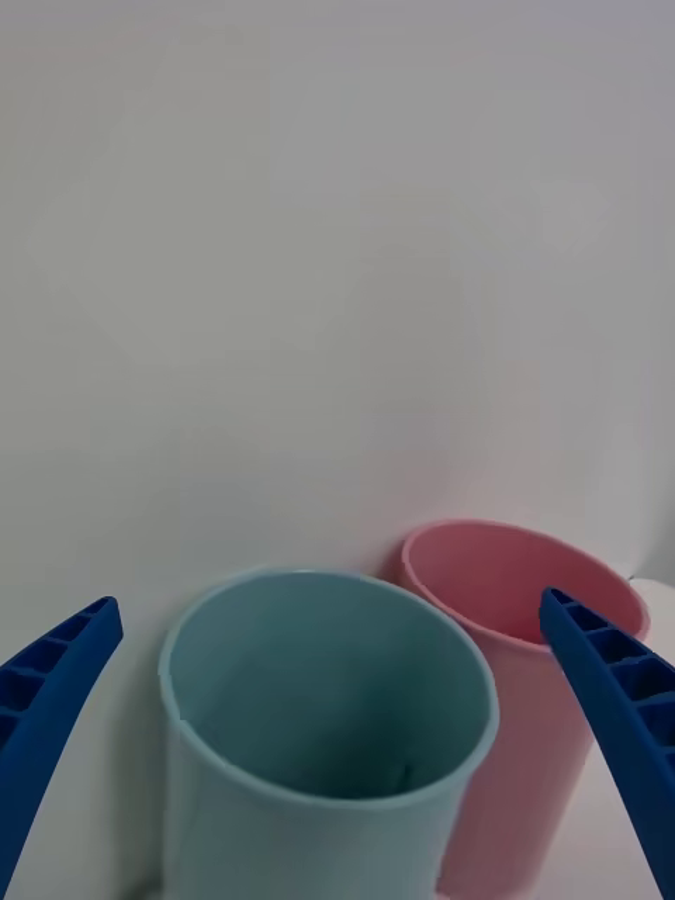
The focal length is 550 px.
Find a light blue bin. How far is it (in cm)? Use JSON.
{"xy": [332, 703], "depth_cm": 36.5}
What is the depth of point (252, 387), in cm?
29.1
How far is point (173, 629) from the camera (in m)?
0.279
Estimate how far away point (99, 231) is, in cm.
22.0
